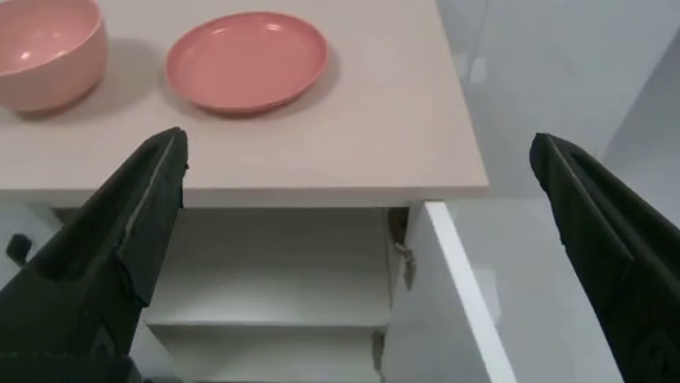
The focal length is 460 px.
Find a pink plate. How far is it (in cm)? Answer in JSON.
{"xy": [247, 60], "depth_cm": 49.4}
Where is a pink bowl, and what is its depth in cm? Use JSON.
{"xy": [24, 49], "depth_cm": 48.5}
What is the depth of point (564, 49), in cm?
98.0
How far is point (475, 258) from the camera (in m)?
1.15
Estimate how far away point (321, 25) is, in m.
0.54
